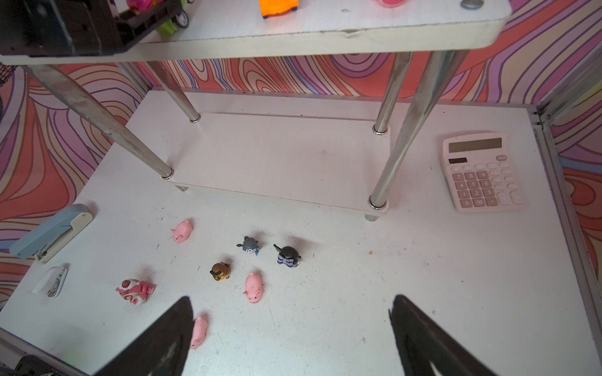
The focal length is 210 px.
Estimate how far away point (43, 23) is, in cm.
11.2
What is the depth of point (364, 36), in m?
0.146
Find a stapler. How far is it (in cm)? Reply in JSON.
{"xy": [44, 240], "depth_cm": 50.1}
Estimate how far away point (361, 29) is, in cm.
14.4
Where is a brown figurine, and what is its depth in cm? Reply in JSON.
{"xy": [220, 270], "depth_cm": 40.7}
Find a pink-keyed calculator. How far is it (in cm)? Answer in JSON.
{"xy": [479, 170], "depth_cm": 42.9}
